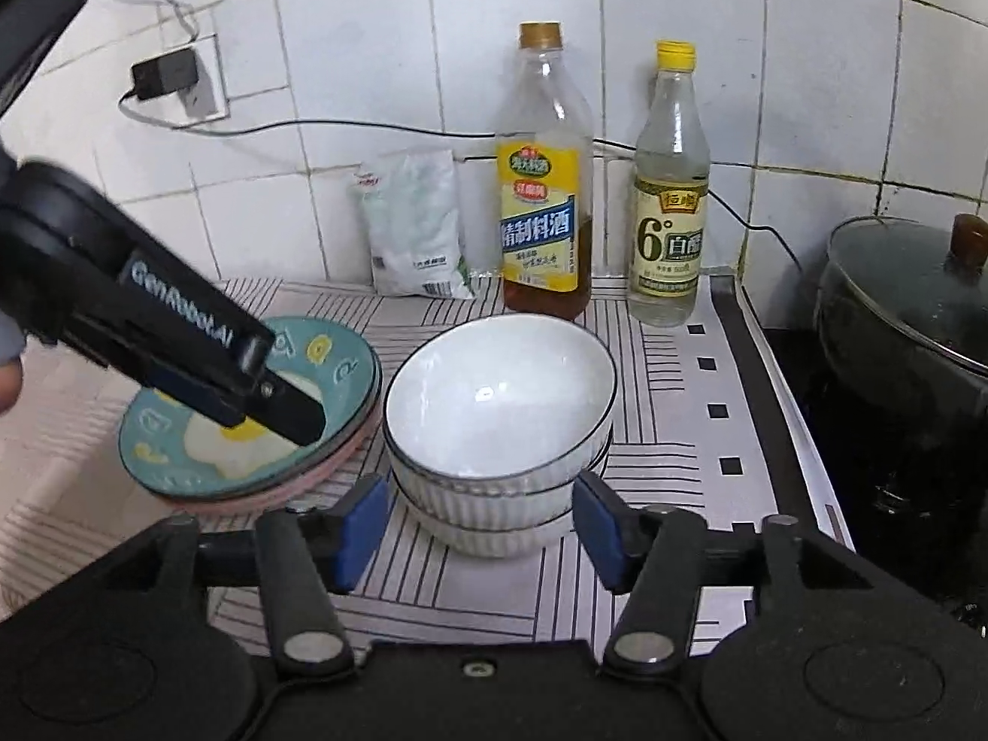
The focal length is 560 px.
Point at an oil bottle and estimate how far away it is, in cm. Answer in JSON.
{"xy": [546, 126], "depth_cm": 41.9}
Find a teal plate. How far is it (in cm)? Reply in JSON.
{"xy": [174, 452], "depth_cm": 35.4}
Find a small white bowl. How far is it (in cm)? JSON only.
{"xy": [504, 405], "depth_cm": 32.3}
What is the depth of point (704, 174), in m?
0.411
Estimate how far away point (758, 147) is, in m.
0.464
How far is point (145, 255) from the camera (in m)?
0.107
